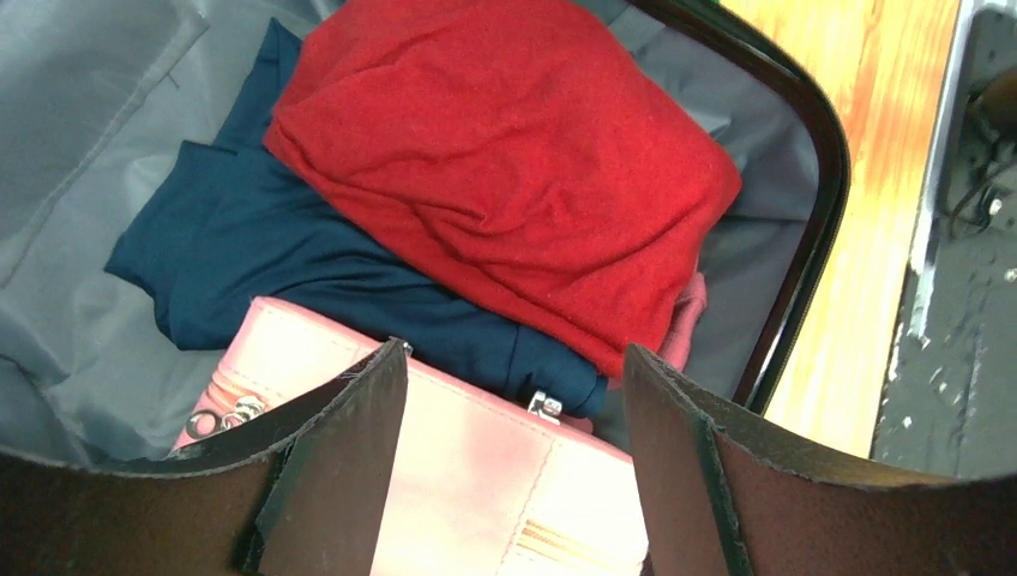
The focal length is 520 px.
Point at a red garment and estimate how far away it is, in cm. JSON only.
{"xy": [477, 126], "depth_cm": 27.3}
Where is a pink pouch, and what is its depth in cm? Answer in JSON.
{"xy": [513, 503], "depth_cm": 19.2}
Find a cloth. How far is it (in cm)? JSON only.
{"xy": [238, 237], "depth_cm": 29.9}
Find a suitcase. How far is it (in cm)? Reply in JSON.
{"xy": [125, 71], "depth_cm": 28.6}
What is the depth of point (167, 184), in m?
0.318
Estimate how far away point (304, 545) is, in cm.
7.6
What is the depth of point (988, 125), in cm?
41.2
